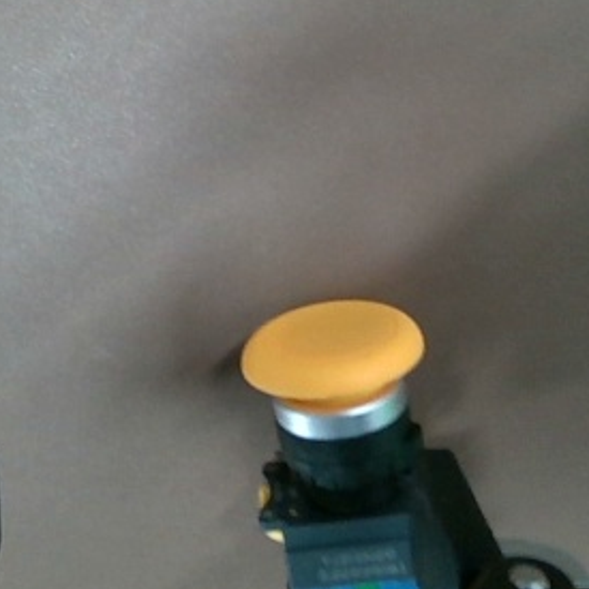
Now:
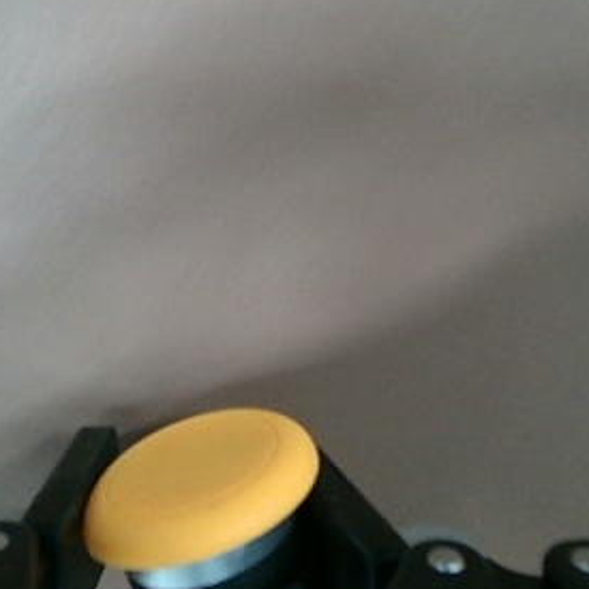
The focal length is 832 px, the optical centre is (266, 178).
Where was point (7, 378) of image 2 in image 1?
[179, 185]
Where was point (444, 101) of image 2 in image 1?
out of view
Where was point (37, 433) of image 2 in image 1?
[214, 228]
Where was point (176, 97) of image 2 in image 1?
out of view
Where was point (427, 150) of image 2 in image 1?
out of view
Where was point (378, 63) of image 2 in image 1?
out of view
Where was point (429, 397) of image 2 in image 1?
[545, 130]
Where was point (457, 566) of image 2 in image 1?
on the gripper
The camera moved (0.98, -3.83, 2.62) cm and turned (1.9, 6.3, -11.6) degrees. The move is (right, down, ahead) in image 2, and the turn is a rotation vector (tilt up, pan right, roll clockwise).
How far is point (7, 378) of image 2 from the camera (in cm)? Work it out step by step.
In image 1: (179, 185)
Lens distortion: small
Corrected for the turn = (179, 185) rotated by (-1.9, -6.3, 11.6) degrees = (83, 185)
Parallax in y = 185 - 378 = -193 px
Pixels from centre = 185 - 178 = 7 px
Depth = (focal length · move down - pixels from centre · move ahead) / parallax = (832 · (-3.83) - 7 · 2.62) / (-193) = (-3186.56 - 18.34) / (-193) = -3204.9 / (-193) = 16.6 cm
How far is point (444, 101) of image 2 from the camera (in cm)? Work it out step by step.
In image 1: out of view, so can't triangulate
Depth ≈ 16.3 cm
